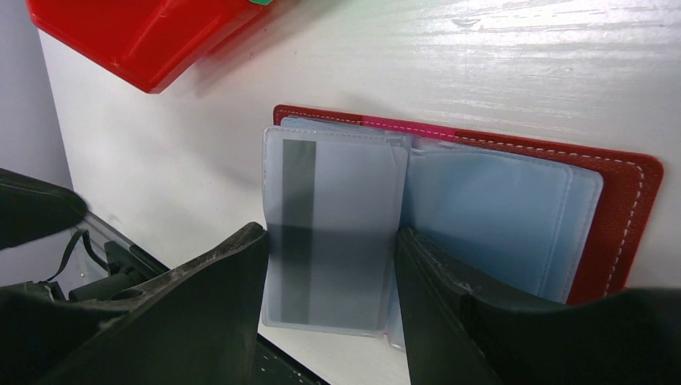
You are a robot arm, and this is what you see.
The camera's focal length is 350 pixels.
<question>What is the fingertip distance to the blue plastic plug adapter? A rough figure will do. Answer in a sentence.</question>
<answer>I can't tell, because I don't see any blue plastic plug adapter.</answer>
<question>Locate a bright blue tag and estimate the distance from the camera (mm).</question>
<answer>I don't see a bright blue tag.</answer>
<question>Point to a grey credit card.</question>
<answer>column 333, row 200</answer>
